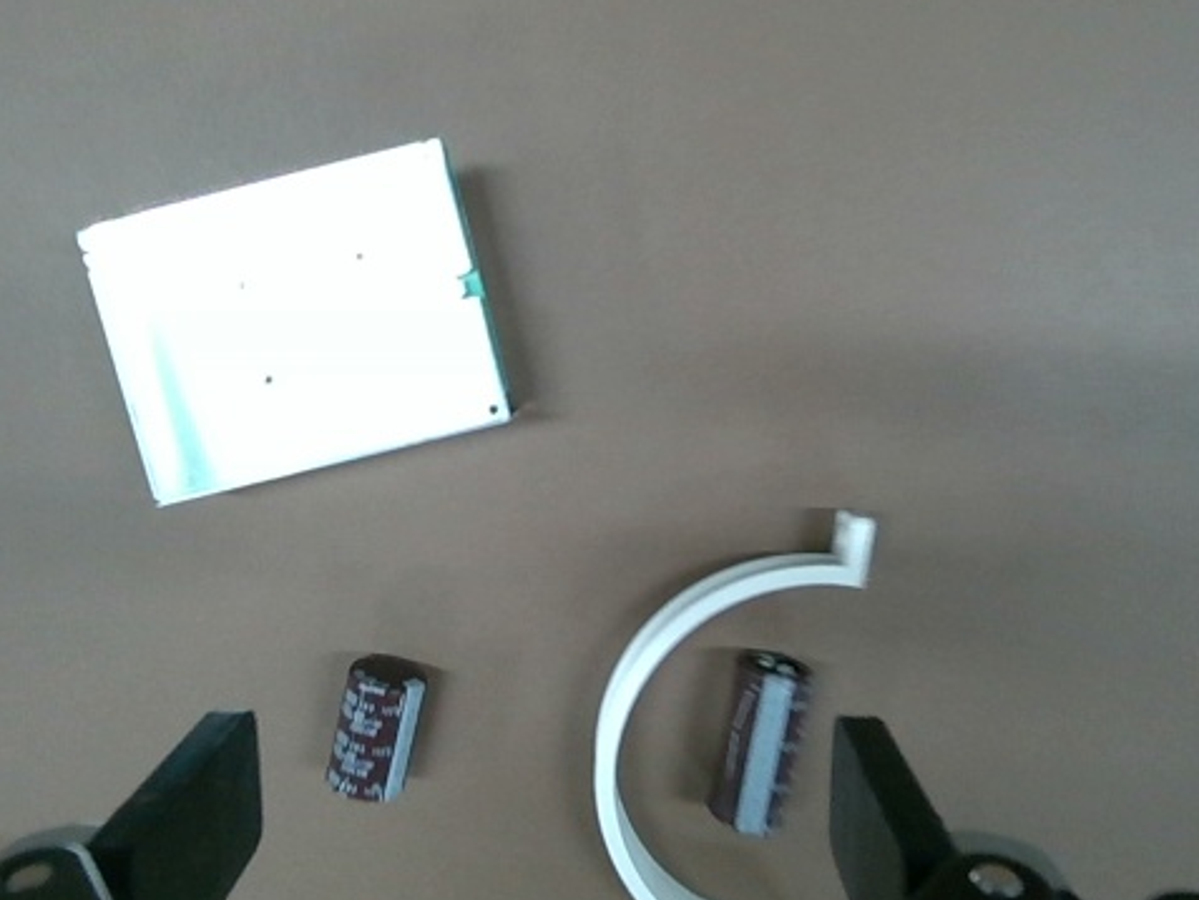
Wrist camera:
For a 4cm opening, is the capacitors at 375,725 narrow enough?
yes
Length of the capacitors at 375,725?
5.3cm
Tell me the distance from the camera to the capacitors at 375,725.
35.8cm
